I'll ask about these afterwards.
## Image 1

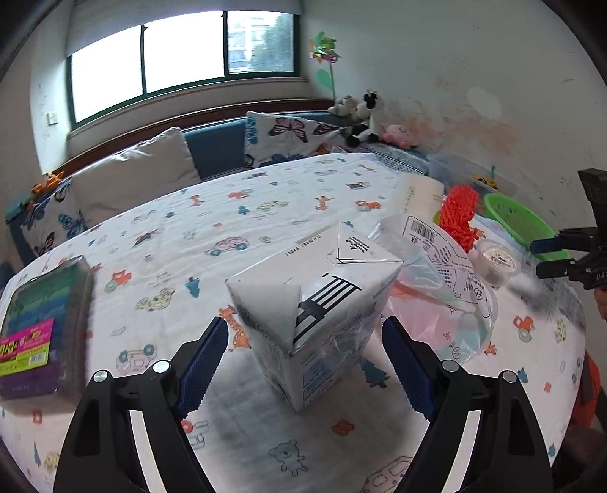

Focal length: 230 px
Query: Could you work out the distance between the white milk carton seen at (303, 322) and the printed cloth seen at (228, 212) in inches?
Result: 11.8
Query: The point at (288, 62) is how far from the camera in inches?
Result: 62.1
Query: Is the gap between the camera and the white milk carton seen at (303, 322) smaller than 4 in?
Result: yes
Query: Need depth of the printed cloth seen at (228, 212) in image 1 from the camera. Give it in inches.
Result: 13.4
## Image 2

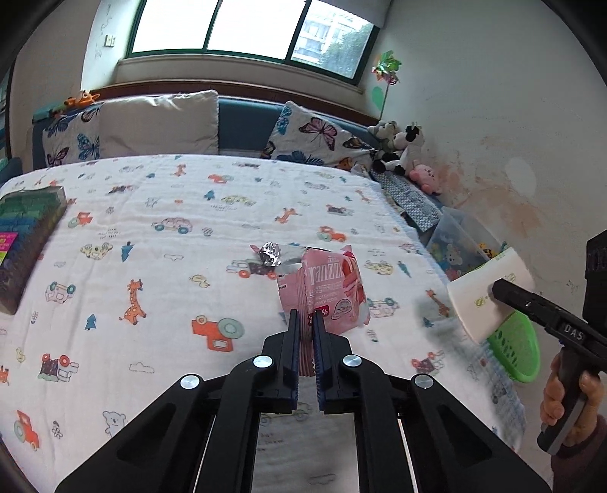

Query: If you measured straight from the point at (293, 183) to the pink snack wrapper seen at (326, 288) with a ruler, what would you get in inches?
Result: 13.3
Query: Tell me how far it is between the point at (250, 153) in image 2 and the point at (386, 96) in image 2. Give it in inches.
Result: 42.6
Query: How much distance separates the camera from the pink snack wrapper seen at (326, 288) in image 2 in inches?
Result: 5.4
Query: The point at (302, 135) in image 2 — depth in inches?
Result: 40.5
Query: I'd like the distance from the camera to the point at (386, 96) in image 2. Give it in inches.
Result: 51.0
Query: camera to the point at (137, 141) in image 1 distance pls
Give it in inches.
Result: 39.7
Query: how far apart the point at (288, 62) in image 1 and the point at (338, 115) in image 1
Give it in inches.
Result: 39.9
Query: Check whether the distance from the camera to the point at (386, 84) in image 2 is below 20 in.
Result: no
